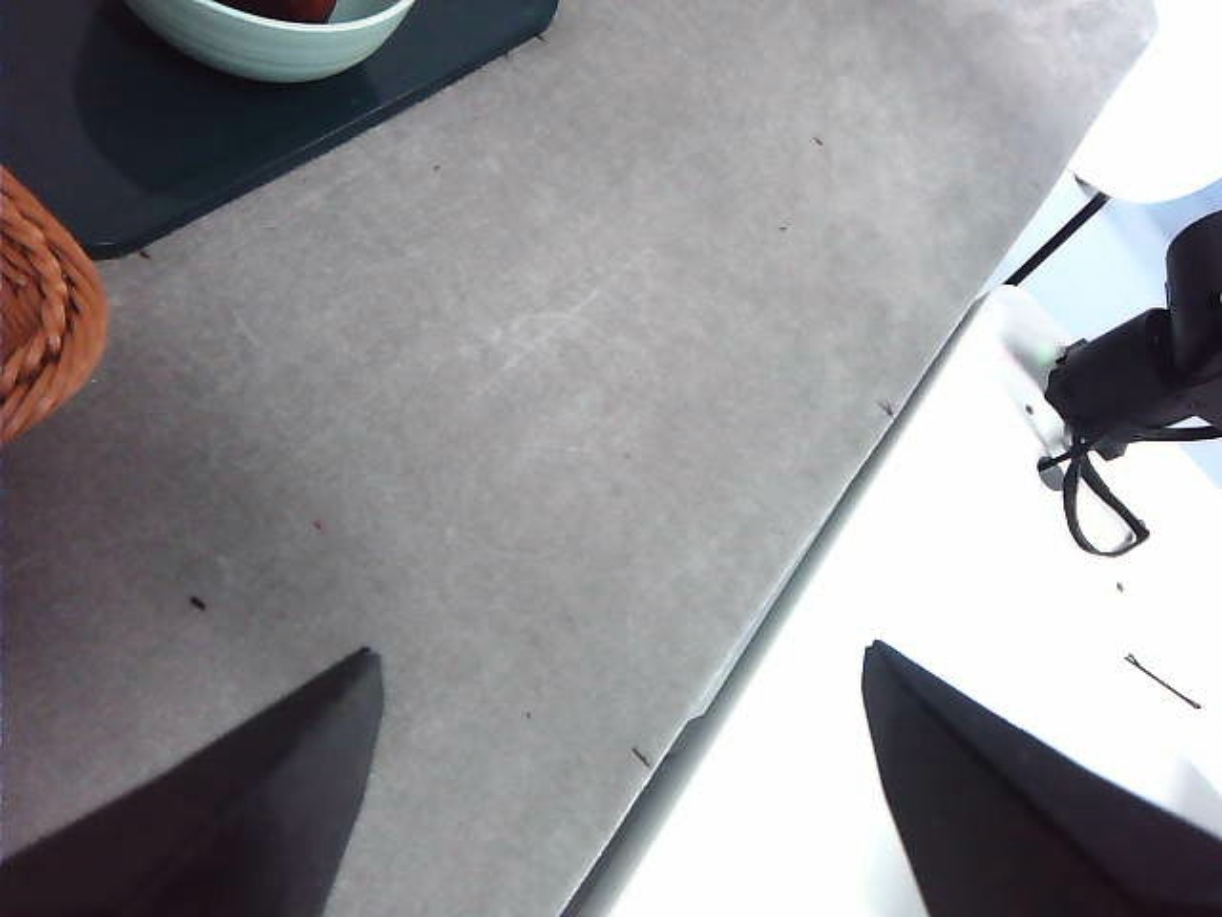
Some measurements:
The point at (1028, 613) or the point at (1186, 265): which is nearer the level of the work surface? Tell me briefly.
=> The point at (1028, 613) is lower.
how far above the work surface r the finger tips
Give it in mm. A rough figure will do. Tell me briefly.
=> The tips are 184 millimeters up.
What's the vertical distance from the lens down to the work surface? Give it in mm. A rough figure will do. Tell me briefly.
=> It's 296 millimeters up.
